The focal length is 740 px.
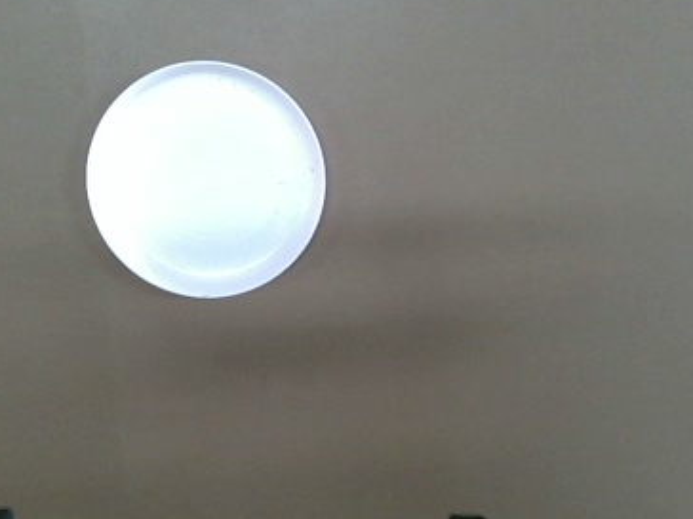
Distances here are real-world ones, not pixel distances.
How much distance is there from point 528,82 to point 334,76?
15.3 centimetres

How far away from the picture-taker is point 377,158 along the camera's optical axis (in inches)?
23.35

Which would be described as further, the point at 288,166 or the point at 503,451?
the point at 503,451

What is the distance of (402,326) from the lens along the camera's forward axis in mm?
629

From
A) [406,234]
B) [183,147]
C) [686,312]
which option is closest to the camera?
[183,147]

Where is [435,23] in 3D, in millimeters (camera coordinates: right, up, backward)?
(67, 181, -573)

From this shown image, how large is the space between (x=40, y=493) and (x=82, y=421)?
0.08 metres

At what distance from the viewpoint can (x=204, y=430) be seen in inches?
24.95

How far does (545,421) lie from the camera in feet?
2.17

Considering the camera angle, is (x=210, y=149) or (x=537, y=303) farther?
(x=537, y=303)

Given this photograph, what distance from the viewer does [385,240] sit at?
2.001 ft

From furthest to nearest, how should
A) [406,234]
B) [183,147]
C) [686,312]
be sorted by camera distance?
[686,312]
[406,234]
[183,147]

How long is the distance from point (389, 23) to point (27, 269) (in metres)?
0.35

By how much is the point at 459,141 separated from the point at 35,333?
384 mm

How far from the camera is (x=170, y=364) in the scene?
617 millimetres

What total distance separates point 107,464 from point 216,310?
17.3cm

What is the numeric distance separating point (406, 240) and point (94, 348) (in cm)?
27.7

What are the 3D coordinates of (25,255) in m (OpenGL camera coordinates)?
(-0.263, 0.003, -0.583)

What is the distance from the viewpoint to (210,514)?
2.143 ft

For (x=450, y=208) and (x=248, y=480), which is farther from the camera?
(x=248, y=480)

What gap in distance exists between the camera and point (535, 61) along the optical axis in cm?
58.8

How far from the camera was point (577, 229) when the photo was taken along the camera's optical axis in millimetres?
624

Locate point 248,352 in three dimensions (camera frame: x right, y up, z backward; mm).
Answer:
(-84, -79, -621)
